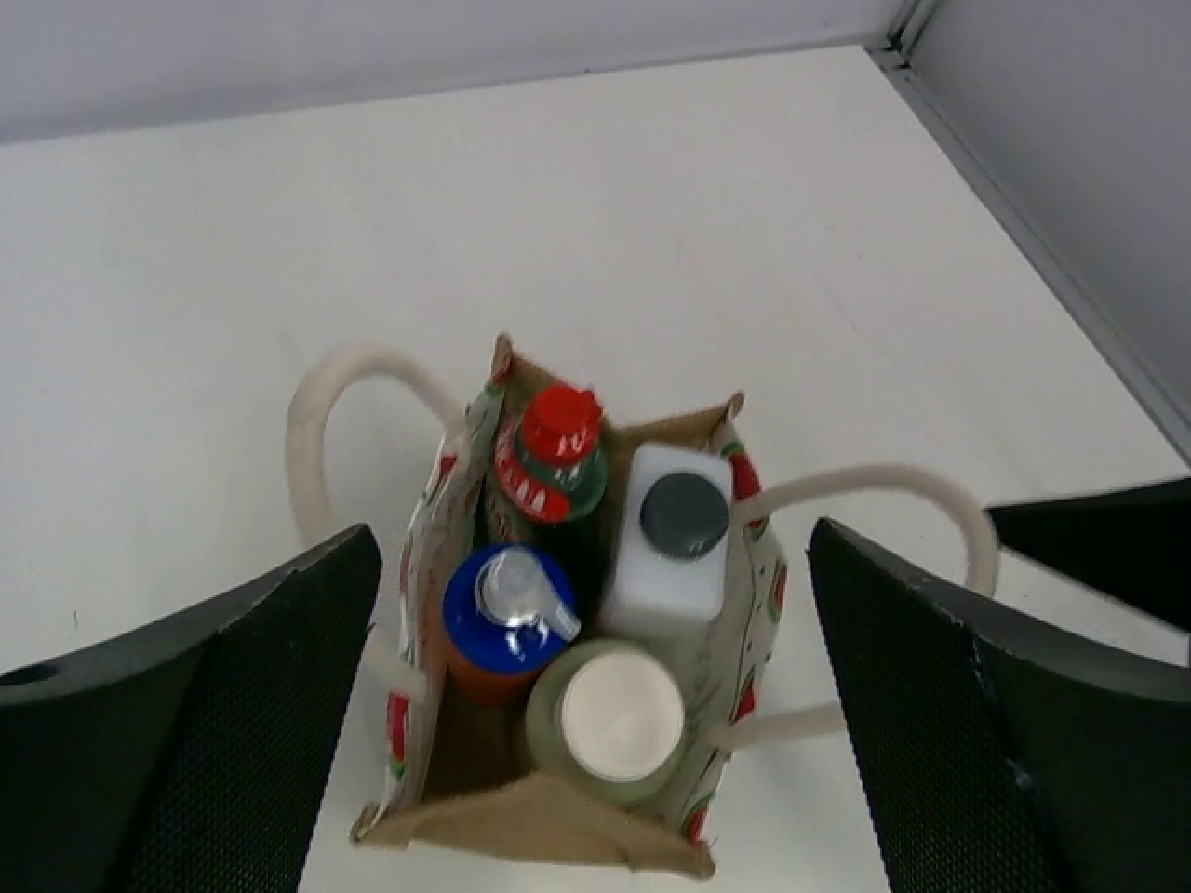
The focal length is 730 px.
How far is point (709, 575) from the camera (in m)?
0.30
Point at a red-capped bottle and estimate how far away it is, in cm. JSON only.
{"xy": [548, 456], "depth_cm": 28.4}
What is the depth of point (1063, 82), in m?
0.68
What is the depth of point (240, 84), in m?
0.56
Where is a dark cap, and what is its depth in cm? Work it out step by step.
Location: (683, 510)
Opposite edges: (653, 485), (714, 545)
Size in the image = sqrt((714 - 653)^2 + (545 - 485)^2) = 86 px
Physical size ≈ 3.4 cm
Depth = focal length * physical size / size in the image = 730 * 3.4 / 86 = 28.9 cm
